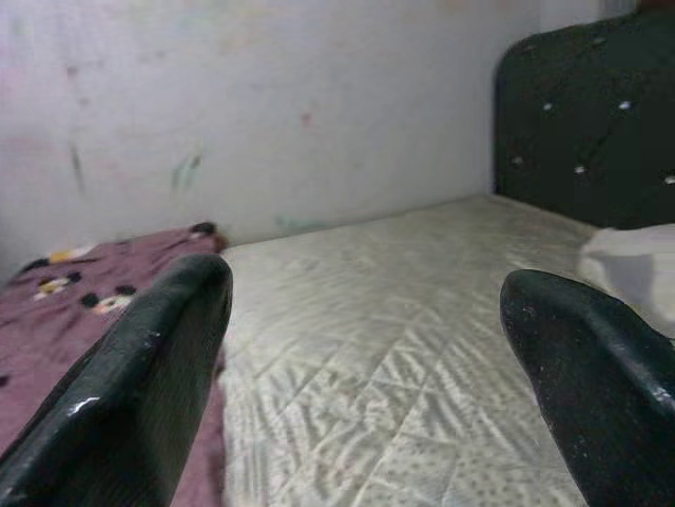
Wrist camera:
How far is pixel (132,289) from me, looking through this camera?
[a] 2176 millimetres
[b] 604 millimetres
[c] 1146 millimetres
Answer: [c] 1146 millimetres
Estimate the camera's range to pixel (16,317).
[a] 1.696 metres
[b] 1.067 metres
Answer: [b] 1.067 metres
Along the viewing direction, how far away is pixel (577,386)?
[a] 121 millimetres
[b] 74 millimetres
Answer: [b] 74 millimetres
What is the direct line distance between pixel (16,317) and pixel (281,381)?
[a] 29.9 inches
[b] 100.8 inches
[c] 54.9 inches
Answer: [a] 29.9 inches
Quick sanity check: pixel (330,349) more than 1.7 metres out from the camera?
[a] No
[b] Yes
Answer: [a] No
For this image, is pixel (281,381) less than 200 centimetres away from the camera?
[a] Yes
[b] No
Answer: [a] Yes
